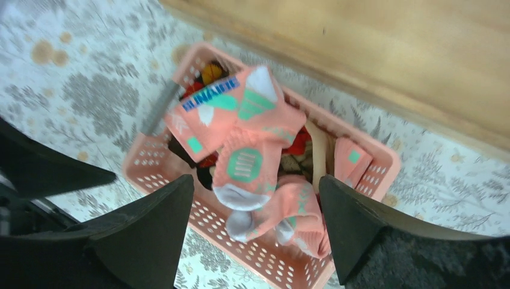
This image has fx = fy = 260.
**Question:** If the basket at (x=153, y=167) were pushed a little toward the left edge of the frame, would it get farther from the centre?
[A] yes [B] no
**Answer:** A

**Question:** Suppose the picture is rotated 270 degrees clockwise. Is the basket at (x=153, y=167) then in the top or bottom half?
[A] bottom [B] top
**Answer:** A

